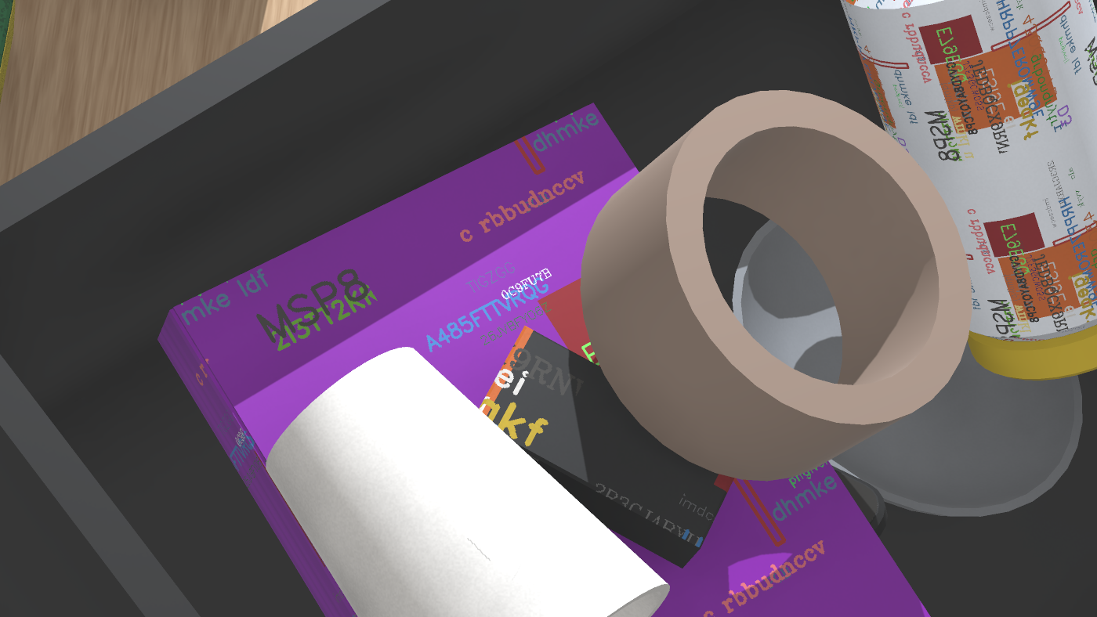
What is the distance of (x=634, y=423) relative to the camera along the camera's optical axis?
667 mm

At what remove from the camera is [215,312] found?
26.30 inches

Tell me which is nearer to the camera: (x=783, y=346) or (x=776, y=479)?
(x=776, y=479)

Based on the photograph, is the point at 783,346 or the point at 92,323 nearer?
the point at 92,323

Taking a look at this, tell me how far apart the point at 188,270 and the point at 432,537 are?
0.167 meters

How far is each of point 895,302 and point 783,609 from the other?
9.4cm

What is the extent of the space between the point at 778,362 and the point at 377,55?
0.149 metres

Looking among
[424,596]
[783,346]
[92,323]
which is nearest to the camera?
[424,596]

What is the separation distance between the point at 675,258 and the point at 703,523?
81mm

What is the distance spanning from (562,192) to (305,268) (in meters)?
0.084

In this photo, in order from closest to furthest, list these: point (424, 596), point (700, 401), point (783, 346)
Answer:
point (424, 596) → point (700, 401) → point (783, 346)

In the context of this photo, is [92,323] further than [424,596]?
Yes

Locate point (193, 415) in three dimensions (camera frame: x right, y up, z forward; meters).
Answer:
(-0.114, -0.034, 0.768)

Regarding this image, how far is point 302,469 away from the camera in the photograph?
0.617m

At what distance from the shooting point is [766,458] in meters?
0.652

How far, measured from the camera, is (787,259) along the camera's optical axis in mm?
793

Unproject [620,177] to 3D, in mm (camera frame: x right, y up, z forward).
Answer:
(22, 40, 723)

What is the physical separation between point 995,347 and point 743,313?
0.265 ft

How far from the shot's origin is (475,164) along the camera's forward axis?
0.710 m

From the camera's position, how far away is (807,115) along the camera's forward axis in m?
0.664

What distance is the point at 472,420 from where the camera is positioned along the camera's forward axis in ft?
2.038

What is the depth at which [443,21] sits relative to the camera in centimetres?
69.6

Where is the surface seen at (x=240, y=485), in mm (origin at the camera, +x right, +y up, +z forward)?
(-98, -56, 762)
